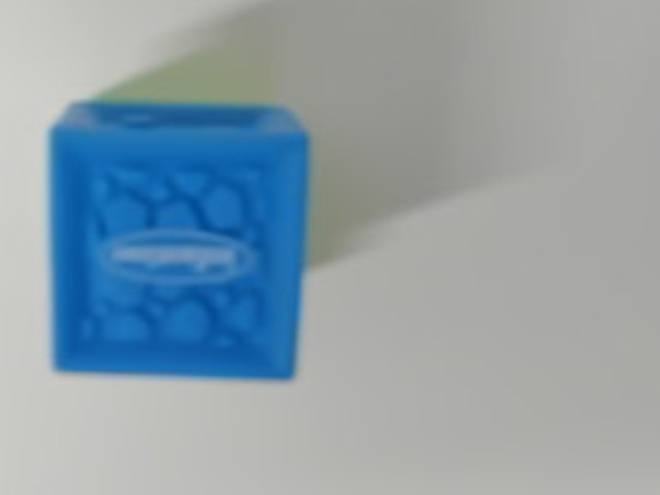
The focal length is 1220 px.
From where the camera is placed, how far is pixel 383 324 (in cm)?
37.3

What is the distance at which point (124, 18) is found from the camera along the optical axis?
34.5 cm

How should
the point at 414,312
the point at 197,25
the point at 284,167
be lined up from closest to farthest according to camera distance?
the point at 284,167, the point at 197,25, the point at 414,312

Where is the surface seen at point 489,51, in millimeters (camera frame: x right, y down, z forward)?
(44, -55, 359)

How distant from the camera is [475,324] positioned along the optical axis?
0.376 metres

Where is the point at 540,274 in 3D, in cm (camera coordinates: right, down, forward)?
(6.2, 0.8, 37.5)

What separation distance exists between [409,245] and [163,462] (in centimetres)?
10.1

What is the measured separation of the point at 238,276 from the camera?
25.9 centimetres

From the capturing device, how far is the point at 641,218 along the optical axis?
37.5 cm

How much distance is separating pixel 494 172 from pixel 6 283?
147mm

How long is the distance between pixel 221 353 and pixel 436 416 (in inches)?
5.34

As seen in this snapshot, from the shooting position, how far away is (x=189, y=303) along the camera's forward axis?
25.9 cm

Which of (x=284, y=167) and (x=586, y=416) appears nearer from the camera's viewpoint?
(x=284, y=167)

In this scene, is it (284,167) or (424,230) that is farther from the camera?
(424,230)

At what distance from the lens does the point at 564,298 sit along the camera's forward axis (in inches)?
14.86

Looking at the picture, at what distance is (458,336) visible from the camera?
376mm

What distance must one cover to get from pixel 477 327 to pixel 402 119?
2.64 inches

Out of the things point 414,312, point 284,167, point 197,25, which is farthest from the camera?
point 414,312

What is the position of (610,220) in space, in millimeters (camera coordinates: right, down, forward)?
(81, -7, 374)

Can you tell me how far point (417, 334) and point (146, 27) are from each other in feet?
0.397

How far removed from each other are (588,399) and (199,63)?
15.6cm

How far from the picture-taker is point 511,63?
0.360 meters
